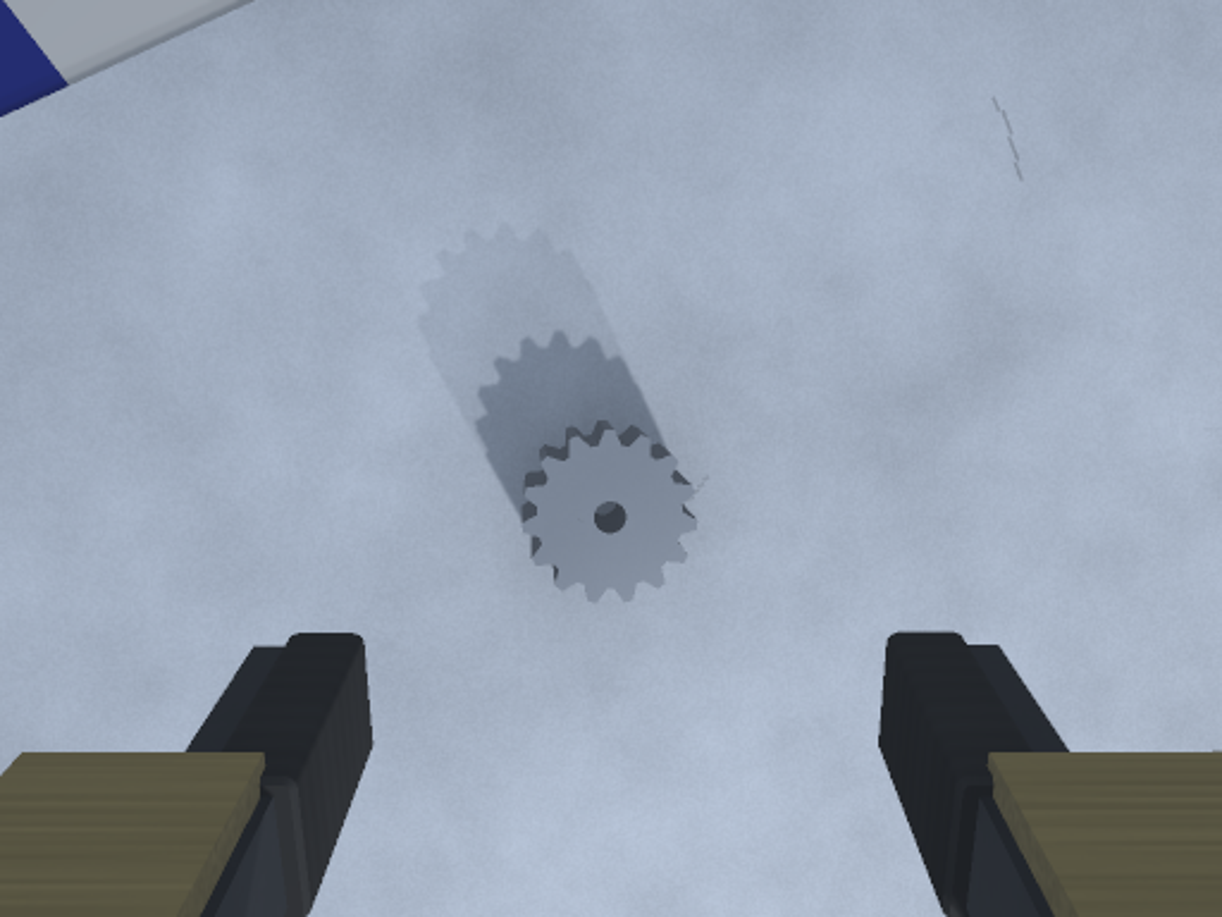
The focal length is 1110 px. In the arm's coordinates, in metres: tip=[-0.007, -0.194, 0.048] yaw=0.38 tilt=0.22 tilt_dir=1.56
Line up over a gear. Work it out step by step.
Gear: at (616, 533)
Going straight down, the gripper lands at: (579, 525)
Error right in the picture ≈ 0.007 m
Error up in the picture ≈ -0.002 m
Picture right, in the arm's axes = (cos(yaw), sin(yaw)) = (cos(0.38), sin(0.38)) = (0.929, 0.371)
Picture up, in the arm's axes = (-sin(yaw), cos(yaw)) = (-0.371, 0.929)
Move = error right · picture right + error up · picture up = 0.007 · (0.929, 0.371) + (-0.002) · (-0.371, 0.929) = (0.007, 0.001) m
Target = tip + move = (-0.007, -0.194) + (0.007, 0.001) = (0.000, -0.193) m
Length of the move = √(0.007² + 0.001²) = 0.007 m
Lined up before moving (within 0.02 m)? 0.007 < 0.02, so yes
